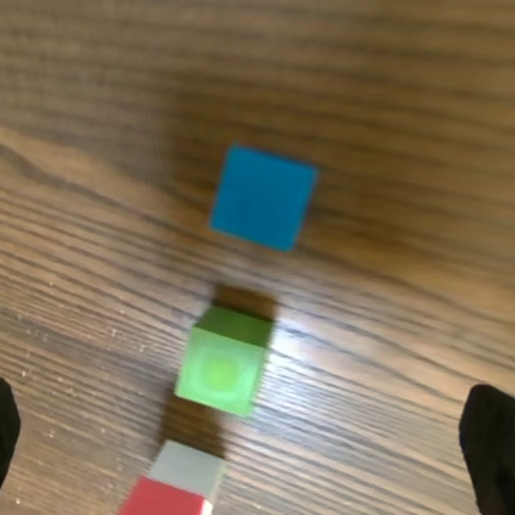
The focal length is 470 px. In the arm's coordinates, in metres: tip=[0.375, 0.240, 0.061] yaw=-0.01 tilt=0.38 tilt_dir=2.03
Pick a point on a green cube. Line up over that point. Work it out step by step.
Green cube: at (225, 362)
Where the gripper would land: (275, 313)
Gap right in the picture ≈ -0.014 m
Gap up in the picture ≈ -0.011 m
Picture right, in the arm's axes = (cos(yaw), sin(yaw)) = (cos(-0.01), sin(-0.01)) = (1.000, -0.010)
Picture up, in the arm's axes = (-sin(yaw), cos(yaw)) = (0.010, 1.000)
Move = gap right * picture right + gap up * picture up = -0.014 * (1.000, -0.010) + (-0.011) * (0.010, 1.000) = (-0.014, -0.011) m
New position = tip + move = (0.375, 0.240) + (-0.014, -0.011) = (0.361, 0.229) m
Length of the move = sqrt((-0.014)^2 + (-0.011)^2) = 0.018 m
Lined up before moving (within 0.02 m)? 0.018 < 0.02, so yes
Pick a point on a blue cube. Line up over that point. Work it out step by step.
Blue cube: at (266, 199)
Where the gripper would land: (275, 313)
Gap right in the picture ≈ -0.001 m
Gap up in the picture ≈ 0.043 m
Picture right, in the arm's axes = (cos(yaw), sin(yaw)) = (cos(-0.01), sin(-0.01)) = (1.000, -0.010)
Picture up, in the arm's axes = (-sin(yaw), cos(yaw)) = (0.010, 1.000)
Move = gap right * picture right + gap up * picture up = -0.001 * (1.000, -0.010) + 0.043 * (0.010, 1.000) = (-0.001, 0.043) m
New position = tip + move = (0.375, 0.240) + (-0.001, 0.043) = (0.374, 0.283) m
Length of the move = sqrt((-0.001)^2 + 0.043^2) = 0.043 m
Lined up before moving (within 0.02 m)? 0.043 >= 0.02, so no
